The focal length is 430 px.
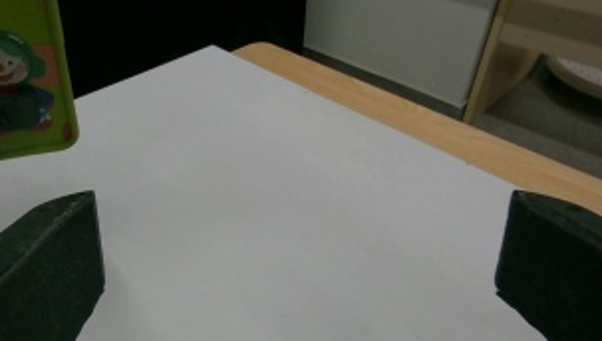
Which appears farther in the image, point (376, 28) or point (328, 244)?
point (376, 28)

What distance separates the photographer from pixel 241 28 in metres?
1.640

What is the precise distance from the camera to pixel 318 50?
190.6cm

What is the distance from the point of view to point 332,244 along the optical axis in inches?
14.06

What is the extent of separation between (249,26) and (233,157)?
130.0 cm

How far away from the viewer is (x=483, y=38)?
1434 millimetres

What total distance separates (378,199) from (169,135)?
235 millimetres

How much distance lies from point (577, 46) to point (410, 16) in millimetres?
508

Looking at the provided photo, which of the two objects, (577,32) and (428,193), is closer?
(428,193)

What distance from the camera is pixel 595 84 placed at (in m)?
1.666

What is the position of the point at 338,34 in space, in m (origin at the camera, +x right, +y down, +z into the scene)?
(0.149, -0.553, 1.788)

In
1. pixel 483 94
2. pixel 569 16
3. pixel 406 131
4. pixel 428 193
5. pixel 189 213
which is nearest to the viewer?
pixel 189 213

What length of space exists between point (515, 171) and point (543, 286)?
417mm

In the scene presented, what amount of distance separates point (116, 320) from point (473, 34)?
4.728ft

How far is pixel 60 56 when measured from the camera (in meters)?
0.248

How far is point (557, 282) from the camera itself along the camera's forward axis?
0.272ft

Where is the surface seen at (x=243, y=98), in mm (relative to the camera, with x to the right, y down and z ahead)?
(-72, -90, 533)

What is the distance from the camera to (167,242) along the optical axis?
0.350 m

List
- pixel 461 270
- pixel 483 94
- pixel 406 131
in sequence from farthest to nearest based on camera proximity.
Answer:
pixel 483 94 → pixel 406 131 → pixel 461 270

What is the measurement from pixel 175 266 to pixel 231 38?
4.747ft

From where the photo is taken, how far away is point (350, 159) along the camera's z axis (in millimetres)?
447

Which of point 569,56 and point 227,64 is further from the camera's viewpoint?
point 569,56

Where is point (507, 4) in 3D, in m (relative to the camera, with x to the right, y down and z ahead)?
(0.610, -0.493, 1.352)
